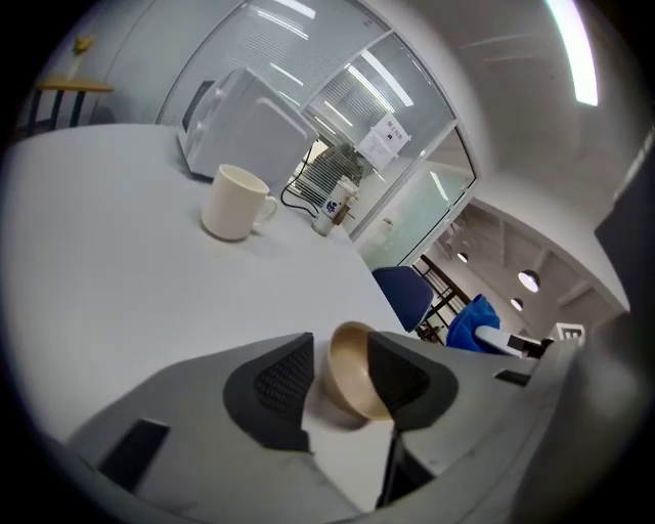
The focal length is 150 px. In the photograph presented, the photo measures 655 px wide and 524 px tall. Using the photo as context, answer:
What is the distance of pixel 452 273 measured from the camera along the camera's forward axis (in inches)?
149.55

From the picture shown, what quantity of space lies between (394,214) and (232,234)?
2.157 meters

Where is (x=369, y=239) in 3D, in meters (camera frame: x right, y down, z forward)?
(0.513, -0.267, 2.286)

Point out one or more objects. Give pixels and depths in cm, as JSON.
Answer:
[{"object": "bowl", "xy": [353, 370], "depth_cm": 17.8}]

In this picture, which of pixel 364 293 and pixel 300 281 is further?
pixel 364 293

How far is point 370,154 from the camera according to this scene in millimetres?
1145

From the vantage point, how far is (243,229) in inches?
8.54

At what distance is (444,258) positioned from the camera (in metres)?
3.969

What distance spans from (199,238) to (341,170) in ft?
4.124

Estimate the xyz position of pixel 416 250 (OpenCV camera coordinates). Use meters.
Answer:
(1.104, -0.103, 1.993)

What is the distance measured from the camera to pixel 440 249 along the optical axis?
13.236 ft

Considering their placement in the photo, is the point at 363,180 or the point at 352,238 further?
the point at 352,238

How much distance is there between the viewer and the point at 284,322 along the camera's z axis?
17.6 centimetres

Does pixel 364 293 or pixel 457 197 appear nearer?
pixel 364 293

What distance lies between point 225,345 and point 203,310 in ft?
0.136

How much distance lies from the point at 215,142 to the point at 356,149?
3.823 ft

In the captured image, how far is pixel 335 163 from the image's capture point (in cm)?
114.0

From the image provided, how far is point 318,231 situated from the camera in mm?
502
